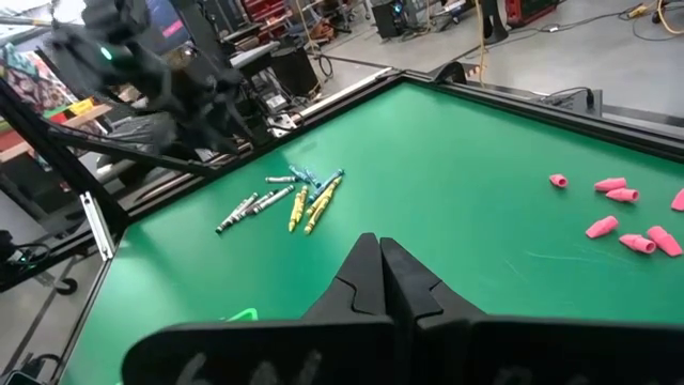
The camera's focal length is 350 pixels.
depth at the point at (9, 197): 2.53 meters
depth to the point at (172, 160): 0.80 meters
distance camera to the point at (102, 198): 0.73 meters
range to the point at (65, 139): 0.67 meters
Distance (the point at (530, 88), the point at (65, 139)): 2.73 meters
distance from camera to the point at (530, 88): 2.53 meters
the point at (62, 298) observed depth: 2.55 meters
